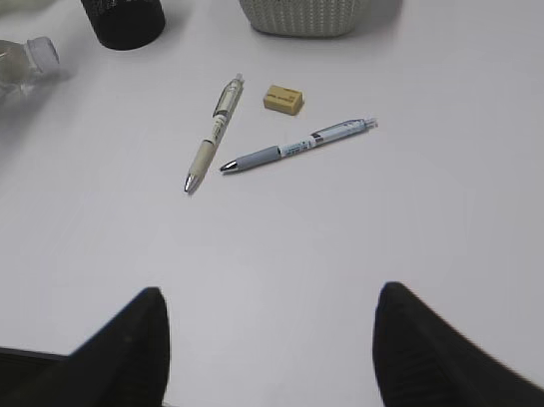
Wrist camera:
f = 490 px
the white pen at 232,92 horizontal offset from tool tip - left: 0.031 meters
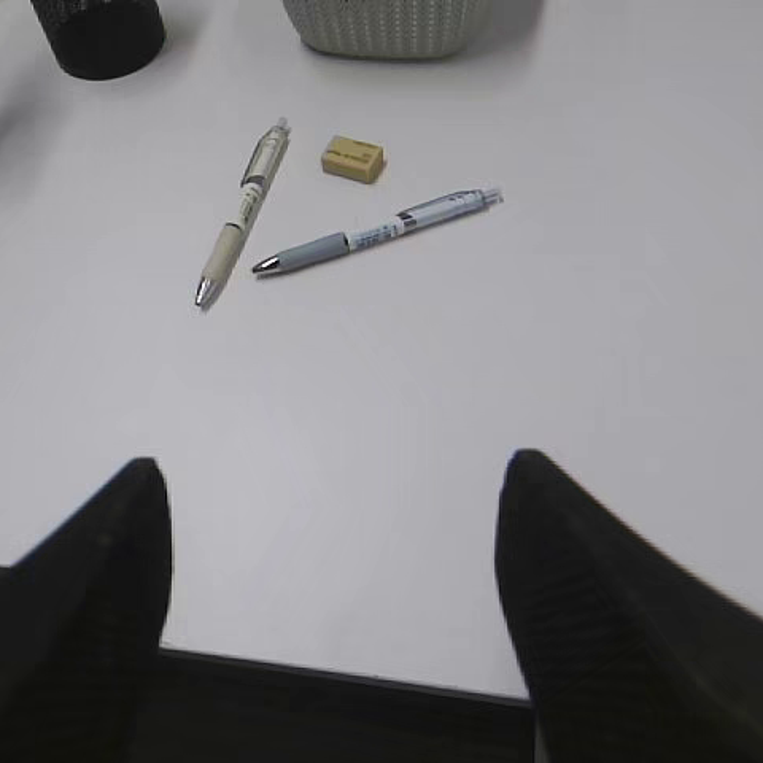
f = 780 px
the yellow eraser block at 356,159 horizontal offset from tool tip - right: 0.019 meters
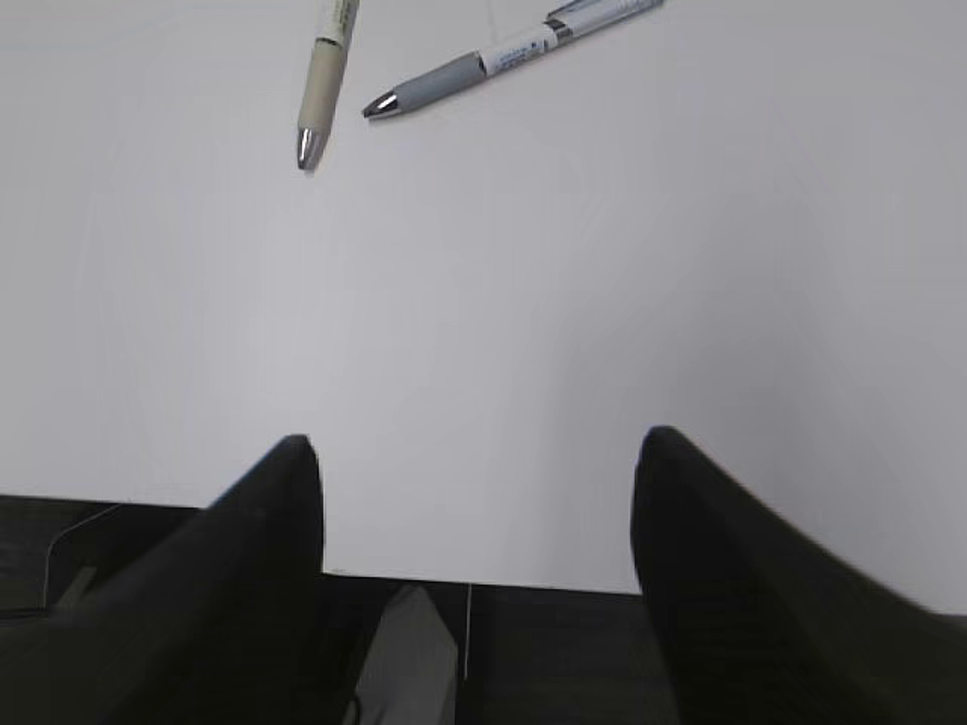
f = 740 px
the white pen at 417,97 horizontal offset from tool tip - left: 0.021 meters
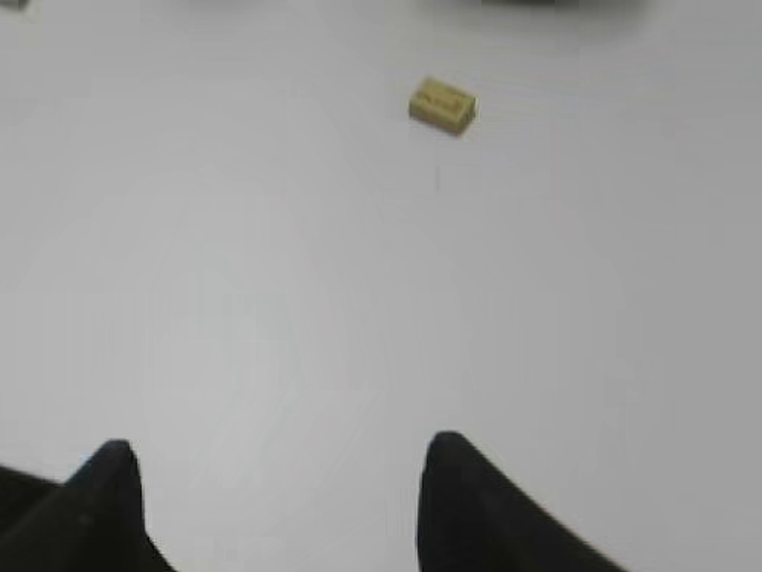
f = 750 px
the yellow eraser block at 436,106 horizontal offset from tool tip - right: 0.090 meters
